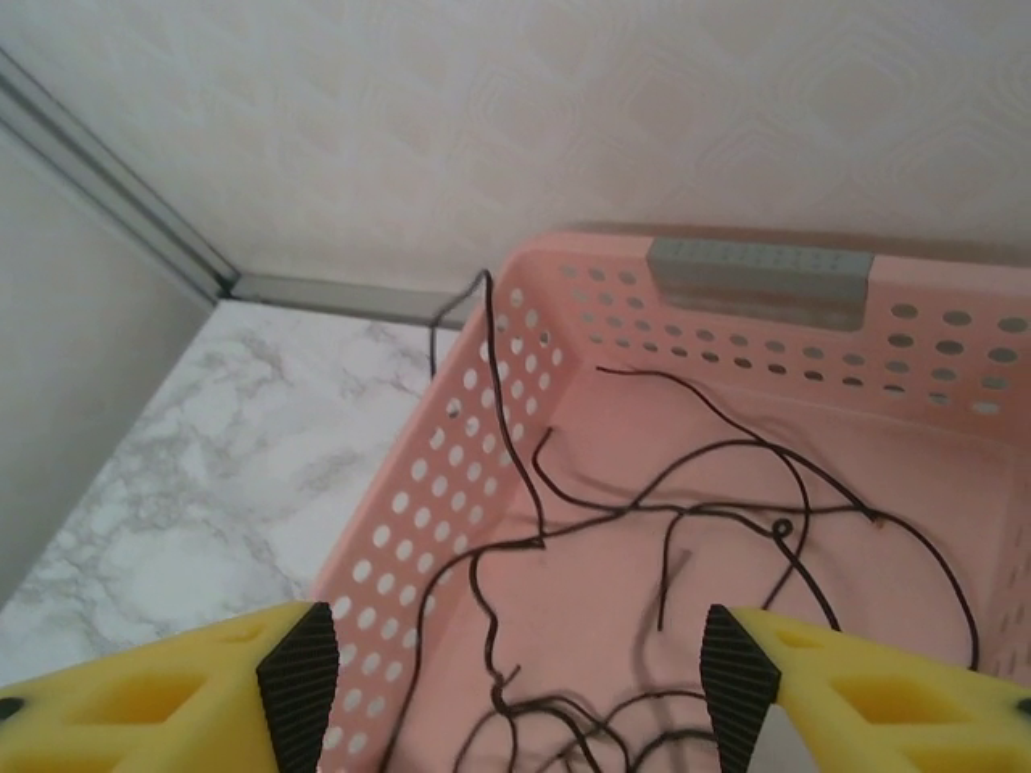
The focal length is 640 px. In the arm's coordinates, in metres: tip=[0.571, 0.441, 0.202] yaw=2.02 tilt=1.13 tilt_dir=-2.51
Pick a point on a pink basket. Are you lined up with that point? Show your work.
Pink basket: pixel (437, 485)
Going straight down, the gripper lands at: (701, 766)
Offset right in the image ≈ -0.085 m
Offset up in the image ≈ 0.101 m
Image right, in the arm's axes = (cos(yaw), sin(yaw)) = (cos(2.02), sin(2.02)) = (-0.434, 0.901)
Image up, in the arm's axes = (-sin(yaw), cos(yaw)) = (-0.901, -0.434)
Move = offset right × image right + offset up × image up = -0.085 × (-0.434, 0.901) + 0.101 × (-0.901, -0.434) = (-0.054, -0.120) m
New position = tip + move = (0.571, 0.441) + (-0.054, -0.120) = (0.517, 0.321) m
Length of the move = √((-0.054)² + (-0.120)²) = 0.132 m
Lined up (within 0.02 m)? 0.132 ≥ 0.02, so no
